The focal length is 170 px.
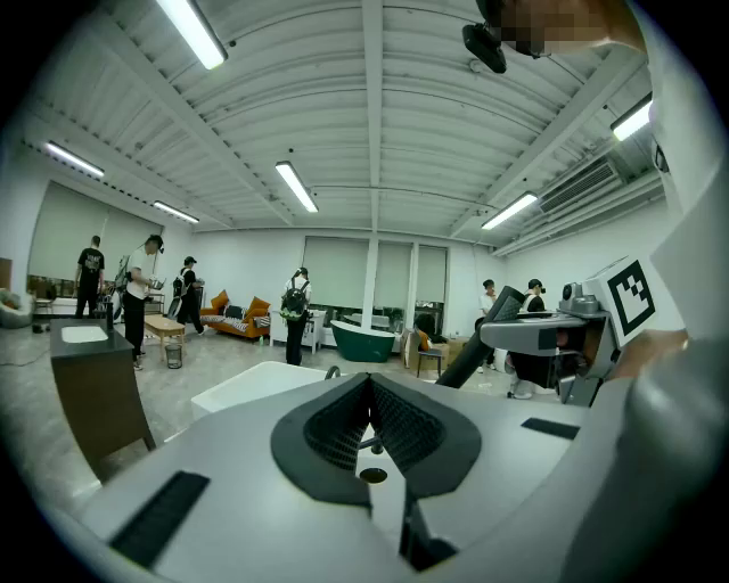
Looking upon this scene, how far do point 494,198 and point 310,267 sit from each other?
368.4 cm

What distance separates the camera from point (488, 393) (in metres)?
1.775

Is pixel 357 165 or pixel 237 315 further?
pixel 237 315

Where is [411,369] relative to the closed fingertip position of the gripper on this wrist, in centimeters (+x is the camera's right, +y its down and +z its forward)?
(75.2, 127.7, 258.0)

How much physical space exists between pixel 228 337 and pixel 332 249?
2969mm

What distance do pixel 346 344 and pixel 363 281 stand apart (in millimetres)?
1450

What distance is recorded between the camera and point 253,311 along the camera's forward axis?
3.074 meters

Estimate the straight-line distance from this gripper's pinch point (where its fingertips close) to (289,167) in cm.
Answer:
221.4

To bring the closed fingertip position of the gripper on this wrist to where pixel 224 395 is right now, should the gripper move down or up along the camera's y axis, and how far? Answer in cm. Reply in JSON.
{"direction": "down", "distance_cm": 50.7}

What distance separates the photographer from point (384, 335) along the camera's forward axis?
312.9cm

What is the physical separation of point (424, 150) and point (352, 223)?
2.172m

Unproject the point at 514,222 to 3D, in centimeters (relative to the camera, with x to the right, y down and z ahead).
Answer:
(280.6, -129.5, 254.4)

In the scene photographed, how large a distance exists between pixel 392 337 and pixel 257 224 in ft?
12.873

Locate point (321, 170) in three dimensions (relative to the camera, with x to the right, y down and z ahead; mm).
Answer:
(-611, -1651, 2032)

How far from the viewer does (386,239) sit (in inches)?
144.94

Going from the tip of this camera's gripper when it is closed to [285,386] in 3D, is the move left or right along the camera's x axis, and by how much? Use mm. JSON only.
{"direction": "left", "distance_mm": 612}

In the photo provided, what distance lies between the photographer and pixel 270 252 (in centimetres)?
374.0

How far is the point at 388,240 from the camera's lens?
12.080 feet

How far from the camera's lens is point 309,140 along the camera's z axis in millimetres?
1499

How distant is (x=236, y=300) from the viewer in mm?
3660

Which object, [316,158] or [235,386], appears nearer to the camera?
[235,386]

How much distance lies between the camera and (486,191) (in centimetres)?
197.9

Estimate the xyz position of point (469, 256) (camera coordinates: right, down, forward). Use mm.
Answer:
(2361, -775, 3548)

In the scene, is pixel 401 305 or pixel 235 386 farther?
pixel 401 305

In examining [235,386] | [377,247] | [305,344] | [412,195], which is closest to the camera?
[235,386]

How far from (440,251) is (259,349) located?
167.51 inches

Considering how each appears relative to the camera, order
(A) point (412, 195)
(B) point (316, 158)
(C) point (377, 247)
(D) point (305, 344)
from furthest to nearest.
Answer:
(C) point (377, 247) > (D) point (305, 344) > (A) point (412, 195) > (B) point (316, 158)
